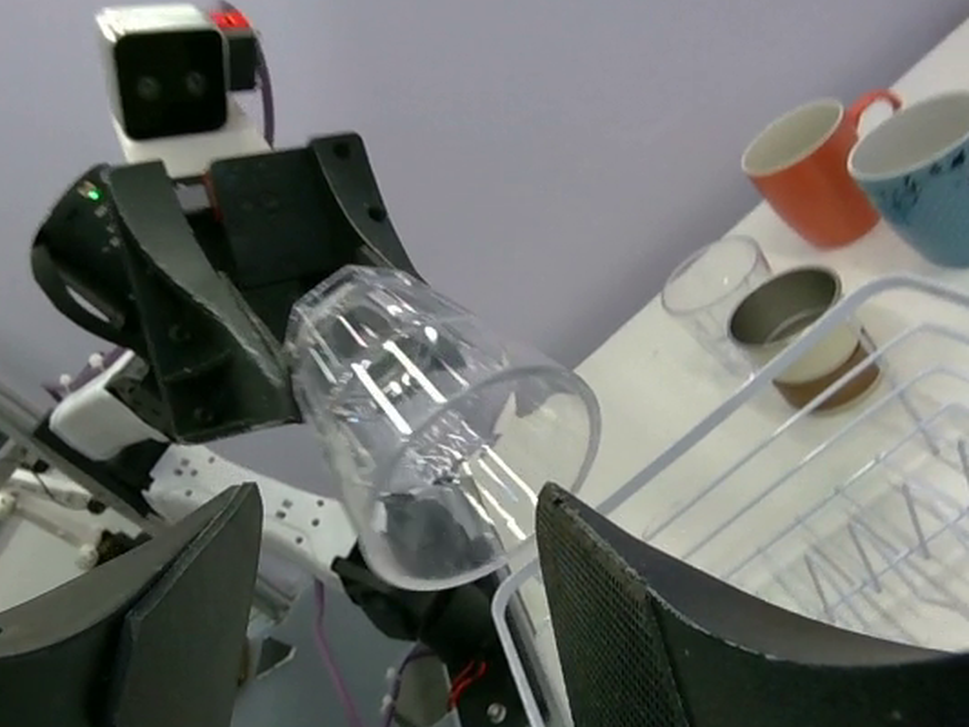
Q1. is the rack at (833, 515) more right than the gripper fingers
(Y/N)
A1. Y.

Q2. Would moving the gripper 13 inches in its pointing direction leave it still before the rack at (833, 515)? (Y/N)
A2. N.

